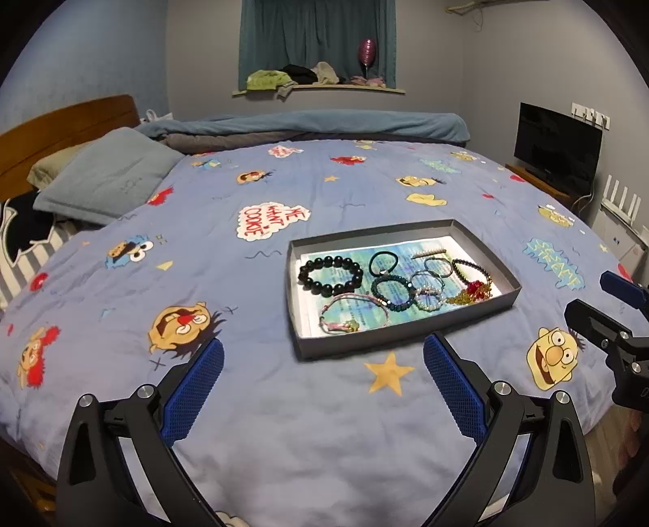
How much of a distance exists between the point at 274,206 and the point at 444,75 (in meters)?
2.547

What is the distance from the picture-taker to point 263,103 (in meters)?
1.869

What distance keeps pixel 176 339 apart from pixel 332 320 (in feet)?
0.633

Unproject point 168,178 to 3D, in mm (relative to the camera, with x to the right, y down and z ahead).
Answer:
(-573, -328, 744)

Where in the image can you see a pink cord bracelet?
[353,312]

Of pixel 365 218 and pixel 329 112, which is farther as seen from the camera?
pixel 329 112

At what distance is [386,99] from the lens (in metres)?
1.950

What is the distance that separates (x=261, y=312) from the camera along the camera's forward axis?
30.5cm

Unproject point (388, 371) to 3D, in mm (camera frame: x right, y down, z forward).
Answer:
(66, 106, 236)

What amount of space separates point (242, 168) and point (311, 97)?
1650 millimetres

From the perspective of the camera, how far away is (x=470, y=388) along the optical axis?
0.068 meters

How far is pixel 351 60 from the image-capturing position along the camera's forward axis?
82.28 inches

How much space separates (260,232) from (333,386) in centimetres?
31.5

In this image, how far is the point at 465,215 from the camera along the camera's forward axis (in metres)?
0.485

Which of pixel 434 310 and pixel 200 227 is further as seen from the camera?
pixel 200 227

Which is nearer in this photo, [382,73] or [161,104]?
[161,104]

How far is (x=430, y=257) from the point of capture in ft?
1.224

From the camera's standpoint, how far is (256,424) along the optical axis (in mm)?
192
